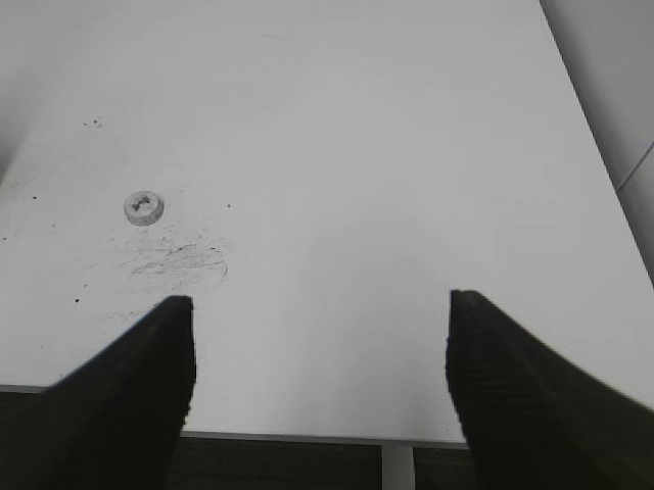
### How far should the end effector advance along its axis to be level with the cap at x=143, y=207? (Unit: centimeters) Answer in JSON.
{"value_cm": 29.1}

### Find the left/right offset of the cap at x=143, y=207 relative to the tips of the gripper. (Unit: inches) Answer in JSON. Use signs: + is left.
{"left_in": 5.7}

